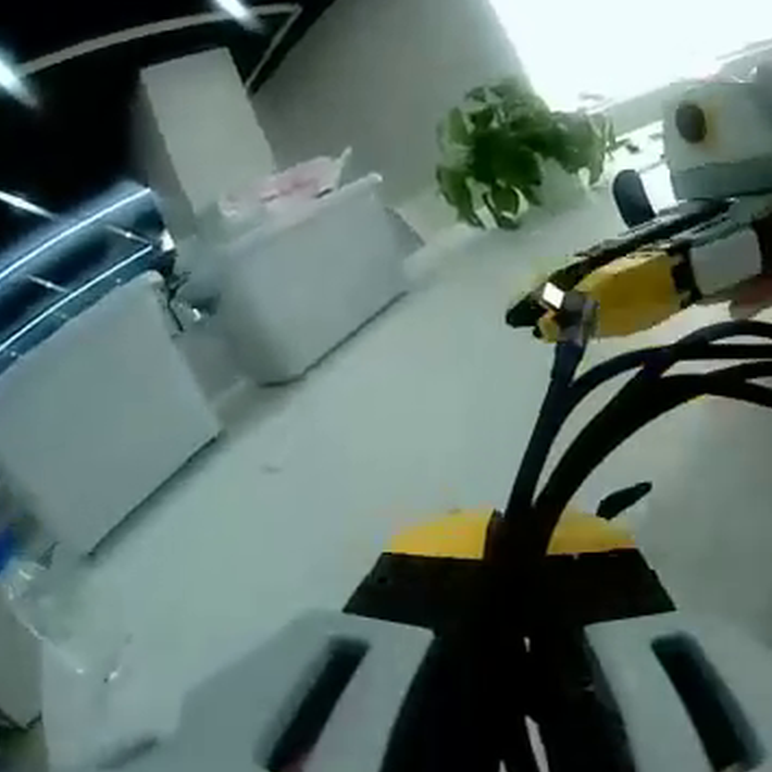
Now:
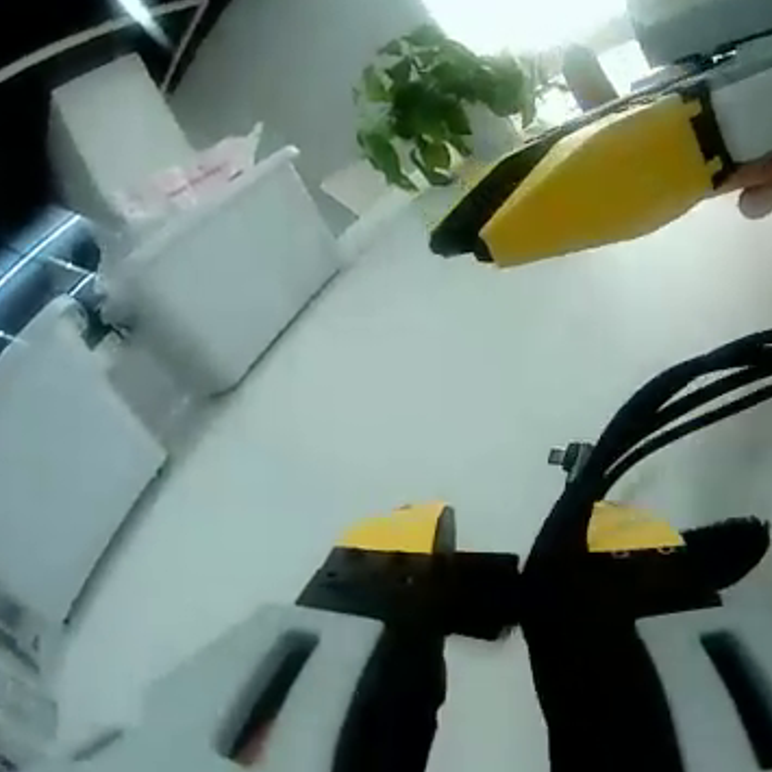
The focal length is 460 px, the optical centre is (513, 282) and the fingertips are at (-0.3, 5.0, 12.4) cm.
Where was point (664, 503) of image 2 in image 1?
[633, 516]
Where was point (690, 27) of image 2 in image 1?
[707, 176]
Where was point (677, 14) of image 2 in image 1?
[699, 165]
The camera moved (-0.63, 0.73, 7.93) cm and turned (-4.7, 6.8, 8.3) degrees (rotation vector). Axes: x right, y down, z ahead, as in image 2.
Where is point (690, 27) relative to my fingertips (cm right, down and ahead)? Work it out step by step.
Same point in image 1: (707, 176)
Lens distortion: too large to triangulate
Depth by eye ≈ 14.9 cm
Right of the camera ≈ 6.9 cm
Down from the camera ≈ -9.9 cm
From the fingertips = (right, down, depth) − fingertips = (6.9, -9.9, 14.9) − (-0.3, 5.0, 12.4) = (7.2, -14.9, 2.5) cm
Is that point where the fingertips would close? no
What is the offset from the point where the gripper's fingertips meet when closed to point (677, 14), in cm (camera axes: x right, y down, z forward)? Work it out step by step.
Same point in image 1: (699, 165)
Lens distortion: too large to triangulate
Depth by eye ≈ 14.9 cm
Right of the camera ≈ 6.4 cm
Down from the camera ≈ -10.5 cm
From the fingertips = (right, down, depth) − fingertips = (6.4, -10.5, 14.9) − (-0.3, 5.0, 12.4) = (6.7, -15.5, 2.5) cm
Is that point where the fingertips would close? no
